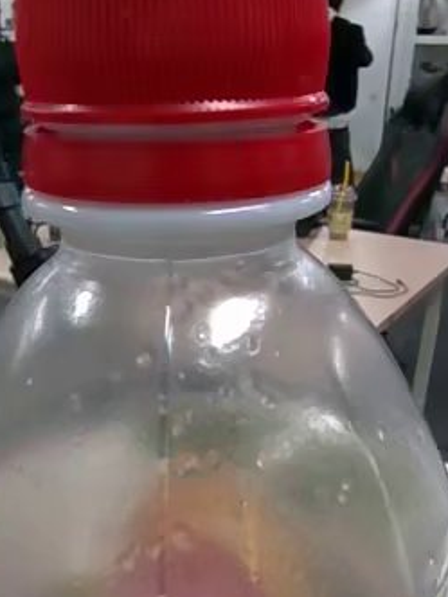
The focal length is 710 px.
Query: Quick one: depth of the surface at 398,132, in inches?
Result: Approximately 121.1 inches.
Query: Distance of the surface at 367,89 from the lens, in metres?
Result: Approximately 5.916 metres.
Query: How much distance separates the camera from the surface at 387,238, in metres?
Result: Approximately 2.420 metres.
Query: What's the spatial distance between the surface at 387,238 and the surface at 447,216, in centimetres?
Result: Approximately 335.8 centimetres.
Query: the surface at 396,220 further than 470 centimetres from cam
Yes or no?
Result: No.
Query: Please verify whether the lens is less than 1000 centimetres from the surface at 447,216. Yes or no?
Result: Yes.
